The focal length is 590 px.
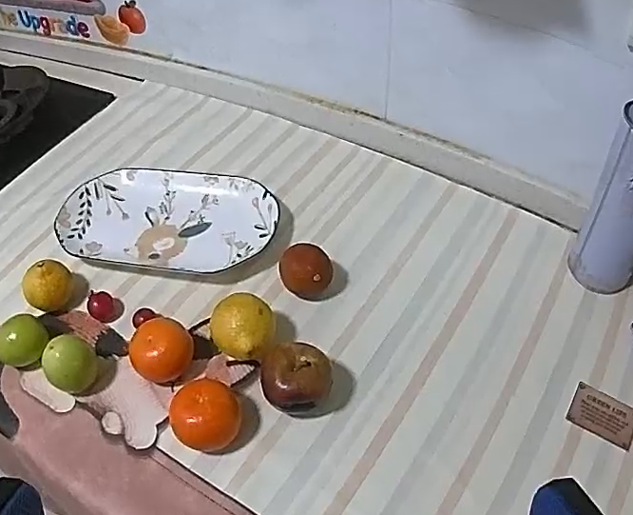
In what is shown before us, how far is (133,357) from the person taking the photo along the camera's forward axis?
1.779 ft

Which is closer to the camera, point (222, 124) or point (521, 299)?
point (521, 299)

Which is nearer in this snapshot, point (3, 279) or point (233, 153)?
point (3, 279)

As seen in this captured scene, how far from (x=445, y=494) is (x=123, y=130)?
681mm

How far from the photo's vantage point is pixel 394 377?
0.560 meters

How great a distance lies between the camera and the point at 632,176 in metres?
0.511

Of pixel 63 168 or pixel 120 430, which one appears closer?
pixel 120 430

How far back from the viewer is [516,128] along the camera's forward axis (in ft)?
2.173

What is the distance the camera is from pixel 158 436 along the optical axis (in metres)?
0.519

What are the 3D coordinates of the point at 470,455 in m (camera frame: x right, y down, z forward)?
(0.143, 0.177, 0.502)

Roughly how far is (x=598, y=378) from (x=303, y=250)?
337mm

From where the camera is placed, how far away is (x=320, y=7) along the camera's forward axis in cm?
69.1

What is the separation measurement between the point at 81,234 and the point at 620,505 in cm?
67.1

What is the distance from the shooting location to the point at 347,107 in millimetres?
785

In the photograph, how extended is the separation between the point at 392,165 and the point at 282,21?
0.791ft

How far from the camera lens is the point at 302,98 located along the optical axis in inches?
31.75

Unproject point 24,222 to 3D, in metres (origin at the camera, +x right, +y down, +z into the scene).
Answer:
(-0.392, -0.054, 0.723)
